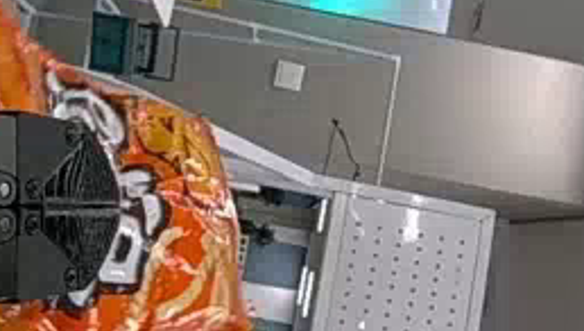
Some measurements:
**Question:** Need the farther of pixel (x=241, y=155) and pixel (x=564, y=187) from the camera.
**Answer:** Pixel (x=564, y=187)

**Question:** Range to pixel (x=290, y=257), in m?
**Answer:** About 8.99 m

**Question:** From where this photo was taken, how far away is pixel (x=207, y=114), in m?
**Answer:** About 2.26 m

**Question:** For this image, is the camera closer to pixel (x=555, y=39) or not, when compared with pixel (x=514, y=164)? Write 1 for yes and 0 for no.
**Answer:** 0

